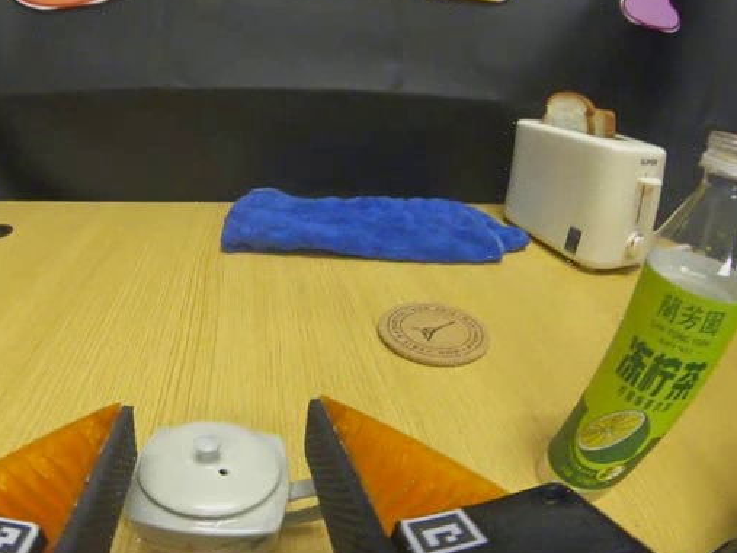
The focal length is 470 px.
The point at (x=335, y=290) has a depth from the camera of 0.43 m.
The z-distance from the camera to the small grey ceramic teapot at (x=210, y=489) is 0.13 m.
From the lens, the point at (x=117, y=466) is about 0.10 m away.
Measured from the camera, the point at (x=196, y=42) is 0.52 m away.
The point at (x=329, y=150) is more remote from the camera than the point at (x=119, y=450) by 0.51 m.
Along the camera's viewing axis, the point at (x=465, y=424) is 0.27 m out.
